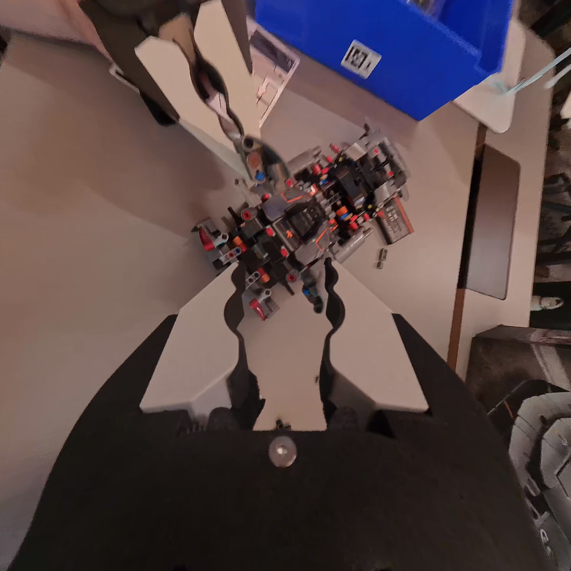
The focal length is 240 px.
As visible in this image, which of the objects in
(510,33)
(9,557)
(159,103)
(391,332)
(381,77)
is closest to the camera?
(391,332)

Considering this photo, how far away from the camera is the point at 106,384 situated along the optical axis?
6.6cm

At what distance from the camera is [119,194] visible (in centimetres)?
24.2

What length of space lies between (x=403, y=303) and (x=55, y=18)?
0.462 meters

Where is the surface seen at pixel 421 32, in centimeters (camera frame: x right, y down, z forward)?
(14.4, -26.7, 25.3)

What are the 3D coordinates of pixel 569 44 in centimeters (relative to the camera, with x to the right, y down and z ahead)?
(209.7, -177.8, 176.9)

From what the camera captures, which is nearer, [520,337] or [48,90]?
[48,90]

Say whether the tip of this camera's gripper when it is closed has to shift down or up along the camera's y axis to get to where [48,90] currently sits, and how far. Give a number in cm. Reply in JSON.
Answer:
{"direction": "up", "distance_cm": 17.0}

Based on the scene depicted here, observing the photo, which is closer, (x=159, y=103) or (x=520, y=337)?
(x=159, y=103)

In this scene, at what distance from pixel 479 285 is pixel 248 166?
431 mm

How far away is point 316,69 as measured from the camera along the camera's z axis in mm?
316

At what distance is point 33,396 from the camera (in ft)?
0.699

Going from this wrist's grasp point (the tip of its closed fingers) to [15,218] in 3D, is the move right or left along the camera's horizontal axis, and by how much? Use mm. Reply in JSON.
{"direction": "left", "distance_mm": 243}

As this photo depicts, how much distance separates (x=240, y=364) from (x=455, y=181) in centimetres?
46.4

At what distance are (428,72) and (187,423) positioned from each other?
0.423 metres

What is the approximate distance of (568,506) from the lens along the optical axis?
243 millimetres

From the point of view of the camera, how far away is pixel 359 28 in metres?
0.266

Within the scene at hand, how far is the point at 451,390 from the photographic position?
65 millimetres

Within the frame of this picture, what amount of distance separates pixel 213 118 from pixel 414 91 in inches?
11.96

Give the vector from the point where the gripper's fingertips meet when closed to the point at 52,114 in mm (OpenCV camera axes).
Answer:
(-222, -147, 75)

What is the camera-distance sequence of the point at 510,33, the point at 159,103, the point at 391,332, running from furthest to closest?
the point at 510,33 → the point at 159,103 → the point at 391,332

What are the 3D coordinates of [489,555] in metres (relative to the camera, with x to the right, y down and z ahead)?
(0.032, 0.042, 0.038)

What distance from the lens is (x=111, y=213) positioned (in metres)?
0.239

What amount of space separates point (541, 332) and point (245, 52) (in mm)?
480

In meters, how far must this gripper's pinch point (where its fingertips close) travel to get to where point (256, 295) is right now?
0.104

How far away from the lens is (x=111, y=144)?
24.1 cm
